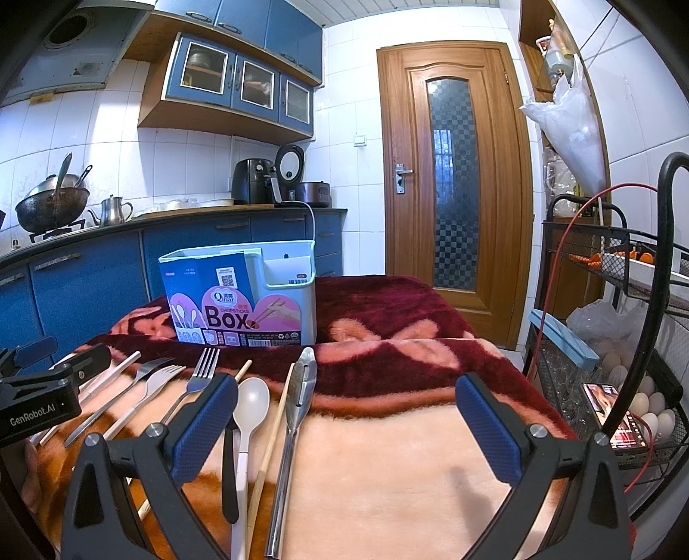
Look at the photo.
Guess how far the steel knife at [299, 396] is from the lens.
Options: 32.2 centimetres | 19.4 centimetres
19.4 centimetres
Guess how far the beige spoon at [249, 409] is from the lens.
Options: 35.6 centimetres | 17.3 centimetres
17.3 centimetres
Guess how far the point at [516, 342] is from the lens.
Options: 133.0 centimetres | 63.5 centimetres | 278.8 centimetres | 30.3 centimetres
133.0 centimetres
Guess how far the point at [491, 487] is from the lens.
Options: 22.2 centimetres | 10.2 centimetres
10.2 centimetres
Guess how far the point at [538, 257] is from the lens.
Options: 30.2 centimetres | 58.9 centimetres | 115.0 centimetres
115.0 centimetres
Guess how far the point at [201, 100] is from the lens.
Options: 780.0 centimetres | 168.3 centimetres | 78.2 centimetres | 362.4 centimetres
78.2 centimetres
